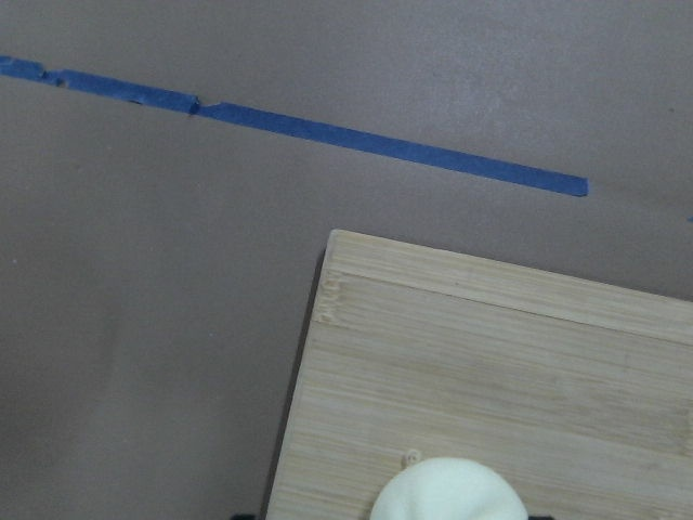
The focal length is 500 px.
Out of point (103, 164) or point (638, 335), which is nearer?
point (638, 335)

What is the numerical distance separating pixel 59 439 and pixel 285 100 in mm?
185

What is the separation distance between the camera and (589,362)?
214 mm

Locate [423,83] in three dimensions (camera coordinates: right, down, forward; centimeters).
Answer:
(3.8, -8.8, 25.3)

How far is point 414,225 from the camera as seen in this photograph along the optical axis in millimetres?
239

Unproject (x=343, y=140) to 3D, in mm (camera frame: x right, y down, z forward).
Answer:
(-2, -58, 246)

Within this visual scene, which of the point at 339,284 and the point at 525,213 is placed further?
the point at 525,213

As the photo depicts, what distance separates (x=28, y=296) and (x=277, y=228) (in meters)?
0.116

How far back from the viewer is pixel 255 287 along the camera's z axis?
0.231 m

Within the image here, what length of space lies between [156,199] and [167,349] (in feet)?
0.230

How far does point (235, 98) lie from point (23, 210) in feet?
0.369

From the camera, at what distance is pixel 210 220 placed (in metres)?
0.236

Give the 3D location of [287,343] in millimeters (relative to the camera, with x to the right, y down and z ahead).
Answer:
(-27, 39, 226)

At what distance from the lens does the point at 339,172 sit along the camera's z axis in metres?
0.242

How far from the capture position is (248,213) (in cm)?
23.7

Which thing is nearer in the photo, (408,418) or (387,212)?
(408,418)

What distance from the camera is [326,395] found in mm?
208

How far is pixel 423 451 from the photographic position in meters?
0.204

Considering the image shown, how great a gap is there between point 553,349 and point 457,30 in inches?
6.54

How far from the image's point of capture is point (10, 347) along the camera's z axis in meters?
0.221

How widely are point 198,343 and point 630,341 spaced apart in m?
0.190
